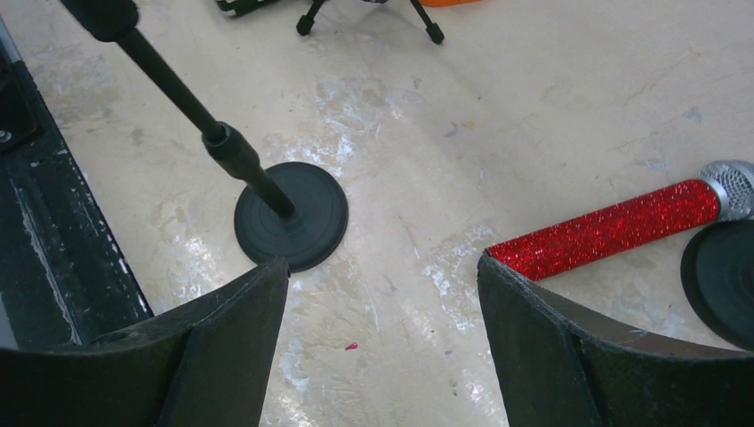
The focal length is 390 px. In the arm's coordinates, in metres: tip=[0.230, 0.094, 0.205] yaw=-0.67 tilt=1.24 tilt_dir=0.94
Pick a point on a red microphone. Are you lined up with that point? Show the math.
Red microphone: at (713, 197)
Where the gripper would land, going straight down: (406, 344)
Error right in the image ≈ 0.247 m
Error up in the image ≈ 0.102 m
Image right, in the arm's axes = (cos(yaw), sin(yaw)) = (cos(-0.67), sin(-0.67)) = (0.784, -0.621)
Image up, in the arm's axes = (-sin(yaw), cos(yaw)) = (0.621, 0.784)
Move = error right × image right + error up × image up = 0.247 × (0.784, -0.621) + 0.102 × (0.621, 0.784) = (0.257, -0.073) m
Goal = tip + move = (0.230, 0.094) + (0.257, -0.073) = (0.487, 0.021) m
Length of the move = √(0.257² + (-0.073)²) = 0.267 m
Lined up (within 0.02 m)? 0.267 ≥ 0.02, so no
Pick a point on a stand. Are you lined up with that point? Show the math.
Stand: at (292, 221)
Where the gripper would land, going straight down: (406, 344)
Error right in the image ≈ -0.104 m
Error up in the image ≈ 0.108 m
Image right, in the arm's axes = (cos(yaw), sin(yaw)) = (cos(-0.67), sin(-0.67)) = (0.784, -0.621)
Image up, in the arm's axes = (-sin(yaw), cos(yaw)) = (0.621, 0.784)
Move = error right × image right + error up × image up = -0.104 × (0.784, -0.621) + 0.108 × (0.621, 0.784) = (-0.014, 0.149) m
Goal = tip + move = (0.230, 0.094) + (-0.014, 0.149) = (0.216, 0.243) m
Length of the move = √((-0.014)² + 0.149²) = 0.150 m
Lined up (within 0.02 m)? 0.150 ≥ 0.02, so no
